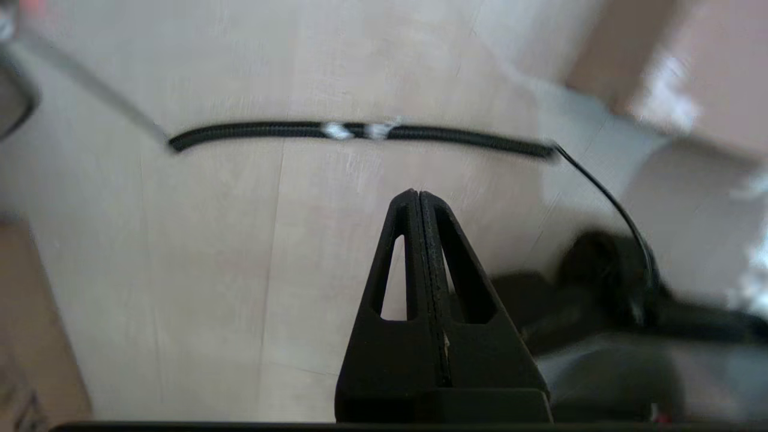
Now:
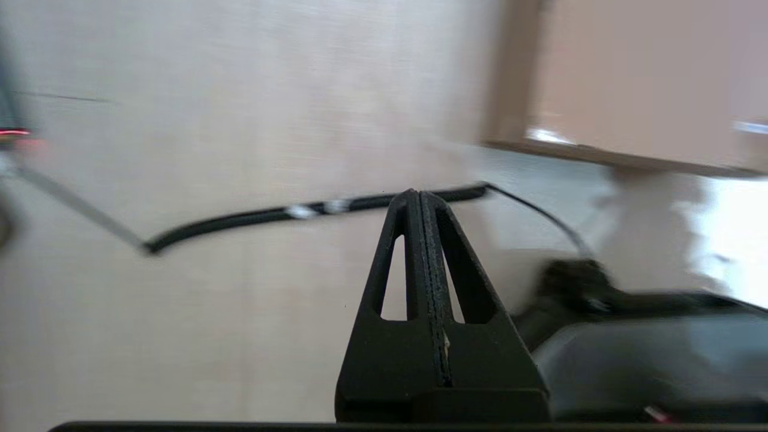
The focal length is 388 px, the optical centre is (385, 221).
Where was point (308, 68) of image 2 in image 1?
out of view
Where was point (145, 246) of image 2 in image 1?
[170, 143]
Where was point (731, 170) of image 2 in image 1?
out of view
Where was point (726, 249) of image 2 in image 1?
out of view
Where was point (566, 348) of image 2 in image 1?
[591, 350]
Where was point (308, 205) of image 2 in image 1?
[346, 125]
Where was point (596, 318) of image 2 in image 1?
[633, 330]
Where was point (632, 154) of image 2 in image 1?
[751, 152]
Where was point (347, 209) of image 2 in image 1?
[385, 136]
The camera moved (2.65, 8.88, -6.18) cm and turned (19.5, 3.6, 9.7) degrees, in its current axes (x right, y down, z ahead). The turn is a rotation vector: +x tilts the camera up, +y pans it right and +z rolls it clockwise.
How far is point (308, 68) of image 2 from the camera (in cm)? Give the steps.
Match in image 1: out of view, so can't triangulate
Estimated depth ~ 56.3 cm
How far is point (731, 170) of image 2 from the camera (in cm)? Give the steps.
Match in image 1: out of view, so can't triangulate
Estimated depth ~ 47.1 cm
